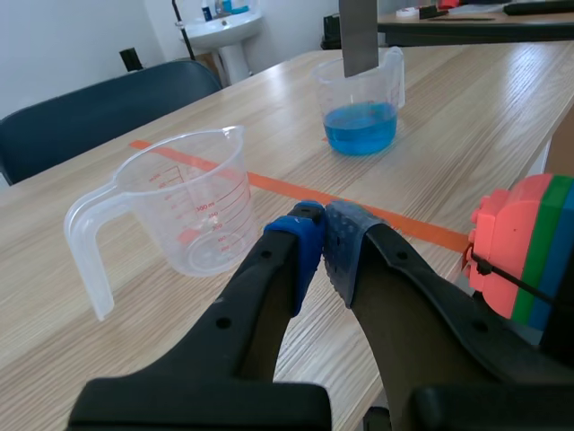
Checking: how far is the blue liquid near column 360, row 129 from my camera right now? Somewhere near 356 mm.
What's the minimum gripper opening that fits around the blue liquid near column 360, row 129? I'd estimate 72 mm.
